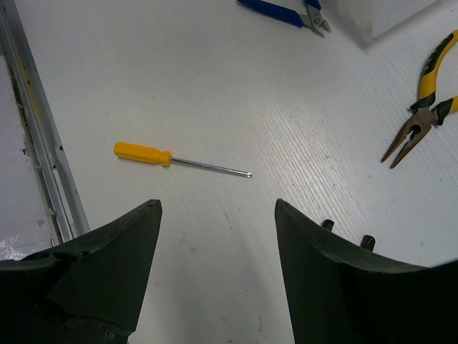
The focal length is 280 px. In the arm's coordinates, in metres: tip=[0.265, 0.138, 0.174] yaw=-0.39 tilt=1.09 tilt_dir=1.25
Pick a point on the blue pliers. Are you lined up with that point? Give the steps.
Blue pliers: pixel (286, 13)
Spot straight below the gripper: (241, 220)
Gap right in the image ≈ 0.054 m
Gap up in the image ≈ 0.242 m
Image right, in the arm's axes = (cos(yaw), sin(yaw)) = (cos(-0.39), sin(-0.39)) = (0.925, -0.380)
Image up, in the arm's axes = (-sin(yaw), cos(yaw)) = (0.380, 0.925)
Move = gap right * image right + gap up * image up = 0.054 * (0.925, -0.380) + 0.242 * (0.380, 0.925) = (0.142, 0.203) m
Goal = tip + move = (0.265, 0.138) + (0.142, 0.203) = (0.407, 0.341) m
Length of the move = sqrt(0.142^2 + 0.203^2) = 0.248 m
Lined up (within 0.02 m)? 0.248 >= 0.02, so no
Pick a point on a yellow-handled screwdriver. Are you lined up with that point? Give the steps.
Yellow-handled screwdriver: pixel (179, 159)
Spot straight below the gripper: (241, 220)
Gap right in the image ≈ -0.073 m
Gap up in the image ≈ 0.069 m
Image right, in the arm's axes = (cos(yaw), sin(yaw)) = (cos(-0.39), sin(-0.39)) = (0.925, -0.380)
Image up, in the arm's axes = (-sin(yaw), cos(yaw)) = (0.380, 0.925)
Move = gap right * image right + gap up * image up = -0.073 * (0.925, -0.380) + 0.069 * (0.380, 0.925) = (-0.041, 0.092) m
Goal = tip + move = (0.265, 0.138) + (-0.041, 0.092) = (0.224, 0.230) m
Length of the move = sqrt((-0.041)^2 + 0.092^2) = 0.101 m
Lined up (within 0.02 m)? 0.101 >= 0.02, so no
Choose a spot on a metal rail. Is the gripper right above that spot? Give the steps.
Metal rail: pixel (39, 142)
Spot straight below the gripper: (241, 220)
Gap right in the image ≈ -0.271 m
Gap up in the image ≈ 0.099 m
Image right, in the arm's axes = (cos(yaw), sin(yaw)) = (cos(-0.39), sin(-0.39)) = (0.925, -0.380)
Image up, in the arm's axes = (-sin(yaw), cos(yaw)) = (0.380, 0.925)
Move = gap right * image right + gap up * image up = -0.271 * (0.925, -0.380) + 0.099 * (0.380, 0.925) = (-0.213, 0.195) m
Goal = tip + move = (0.265, 0.138) + (-0.213, 0.195) = (0.052, 0.333) m
Length of the move = sqrt((-0.213)^2 + 0.195^2) = 0.289 m
Lined up (within 0.02 m)? 0.289 >= 0.02, so no
